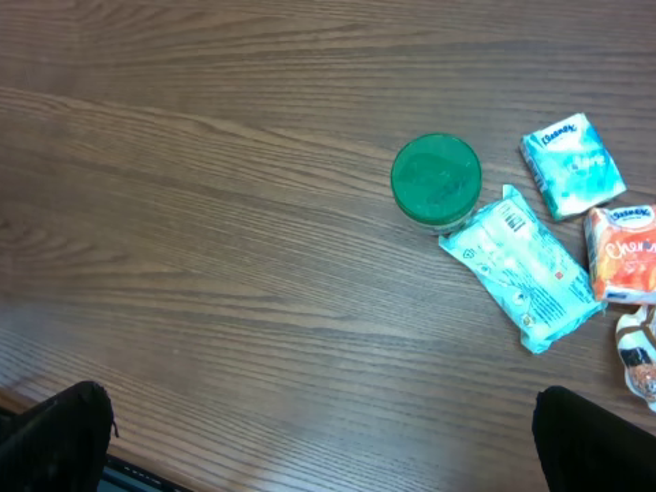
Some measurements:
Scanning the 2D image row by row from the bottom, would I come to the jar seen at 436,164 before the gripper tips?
no
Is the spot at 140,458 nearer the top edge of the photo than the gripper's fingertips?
no
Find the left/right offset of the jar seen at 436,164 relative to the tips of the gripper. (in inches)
3.1 in right
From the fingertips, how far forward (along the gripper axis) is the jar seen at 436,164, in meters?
0.245 m
